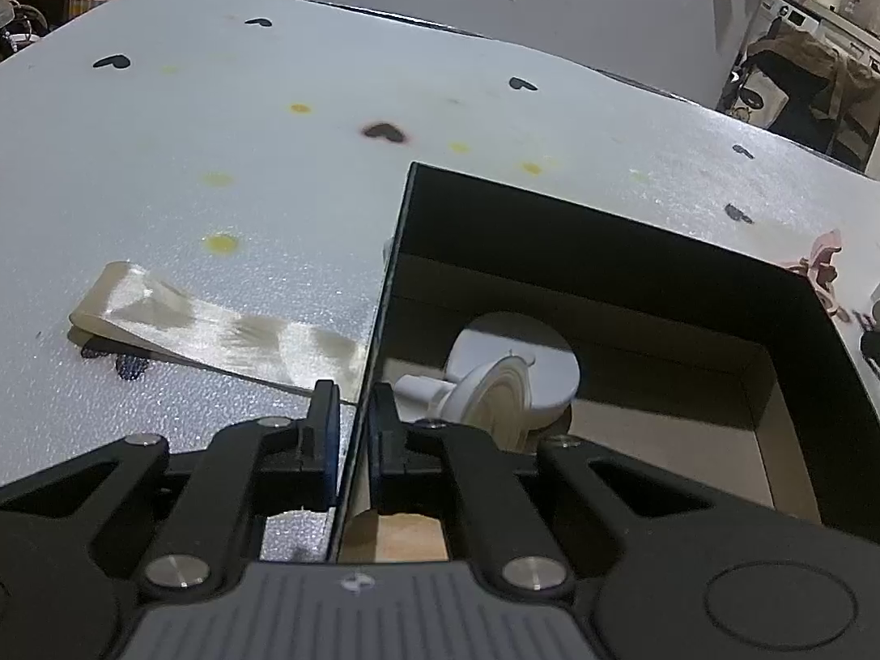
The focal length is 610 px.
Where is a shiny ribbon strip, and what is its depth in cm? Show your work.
Location: (129, 305)
Opposite edges: (88, 292), (364, 370)
Apparent span = sqrt((364 - 88)^2 + (370 - 292)^2) = 287 px
Actual span ≈ 11.5 cm
Depth = focal length * actual span / apparent span = 610 * 11.5 / 287 = 24.4 cm
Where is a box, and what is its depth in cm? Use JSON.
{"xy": [719, 371], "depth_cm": 25.7}
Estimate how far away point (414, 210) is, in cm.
23.7
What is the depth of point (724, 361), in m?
0.25
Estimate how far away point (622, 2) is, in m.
1.17
